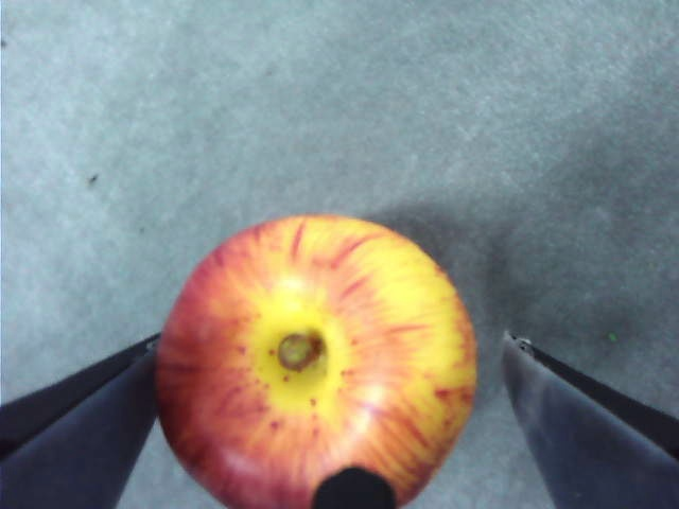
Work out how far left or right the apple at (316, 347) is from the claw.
left: 6 mm
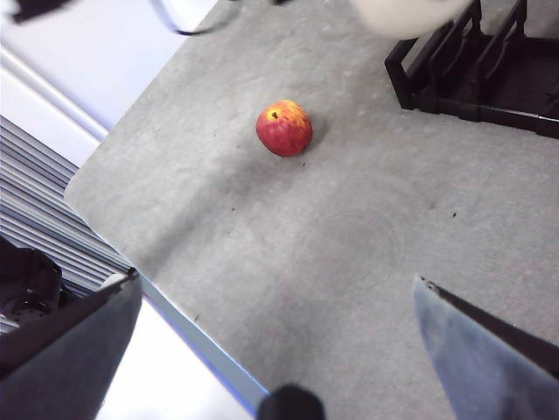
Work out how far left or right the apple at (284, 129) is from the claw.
left: 2 mm
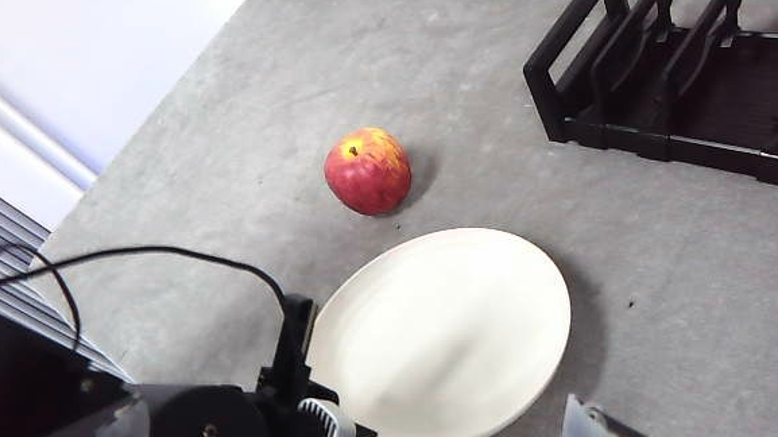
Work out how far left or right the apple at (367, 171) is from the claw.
left: 2 mm
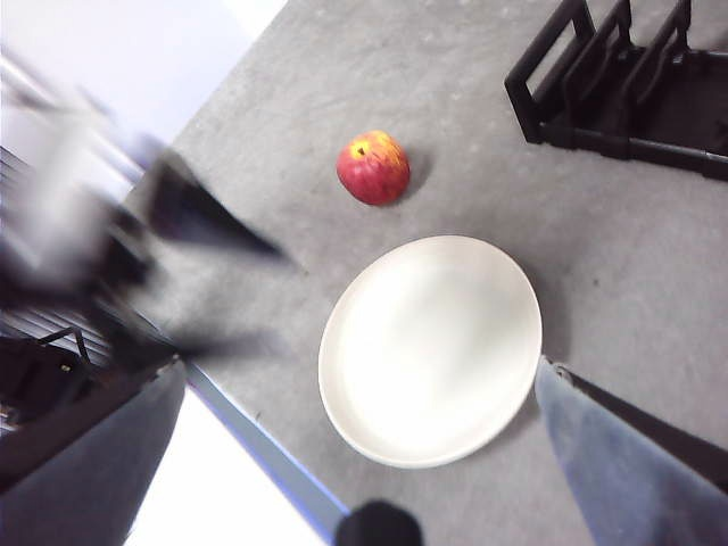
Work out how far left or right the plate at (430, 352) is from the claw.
right: 50 mm
